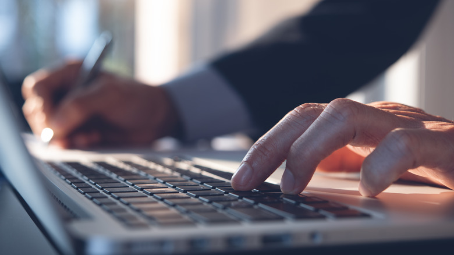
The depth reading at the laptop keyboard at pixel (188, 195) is 486 mm.
